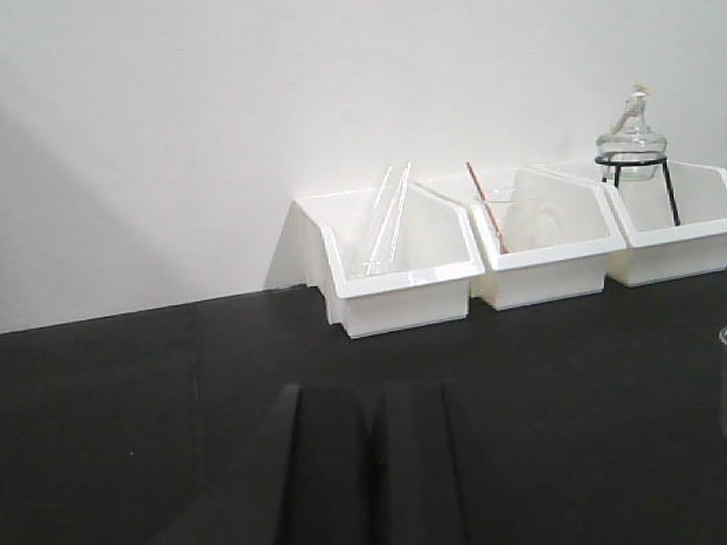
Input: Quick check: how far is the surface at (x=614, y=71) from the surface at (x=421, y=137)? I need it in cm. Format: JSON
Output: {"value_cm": 28.5}
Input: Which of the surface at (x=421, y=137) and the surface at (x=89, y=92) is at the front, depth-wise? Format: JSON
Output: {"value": "surface at (x=89, y=92)"}
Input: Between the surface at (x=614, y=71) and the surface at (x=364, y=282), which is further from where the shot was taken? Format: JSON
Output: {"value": "surface at (x=614, y=71)"}
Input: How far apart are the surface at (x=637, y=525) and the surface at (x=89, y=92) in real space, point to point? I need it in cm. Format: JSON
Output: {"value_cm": 67.5}
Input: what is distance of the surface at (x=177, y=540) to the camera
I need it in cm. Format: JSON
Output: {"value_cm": 7.6}
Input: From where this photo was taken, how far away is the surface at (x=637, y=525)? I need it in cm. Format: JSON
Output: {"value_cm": 38.8}
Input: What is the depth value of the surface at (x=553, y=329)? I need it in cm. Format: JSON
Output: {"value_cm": 65.6}
